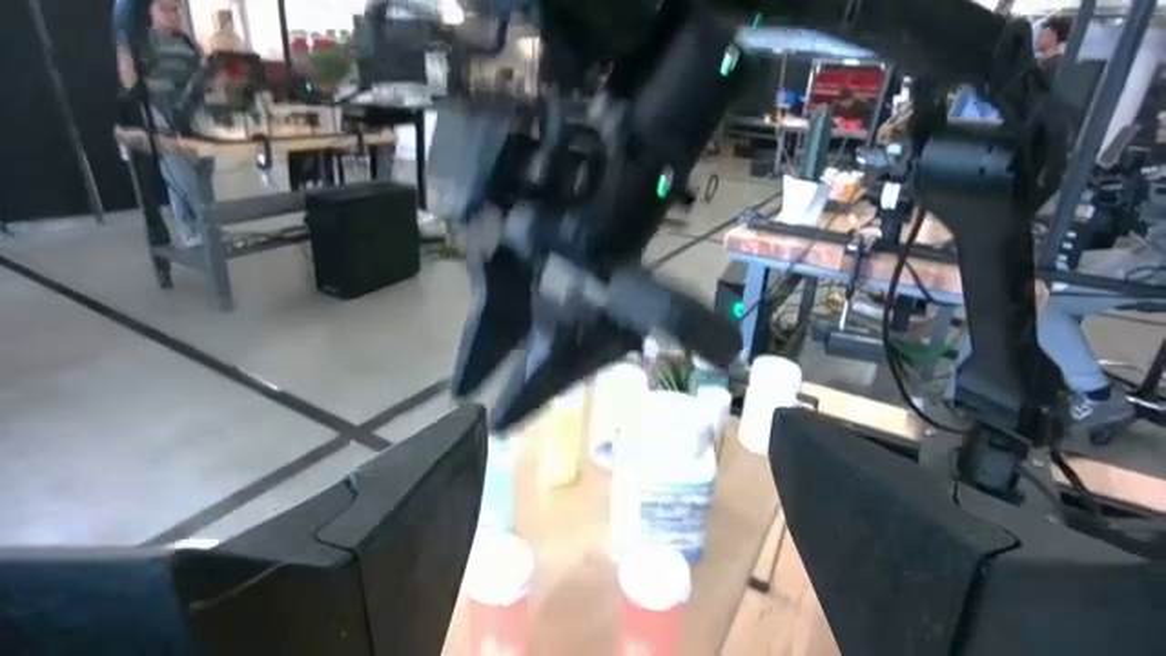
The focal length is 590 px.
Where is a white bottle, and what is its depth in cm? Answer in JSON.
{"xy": [665, 456], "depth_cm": 28.4}
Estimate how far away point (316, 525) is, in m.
0.062
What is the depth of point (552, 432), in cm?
35.7
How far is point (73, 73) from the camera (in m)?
3.500
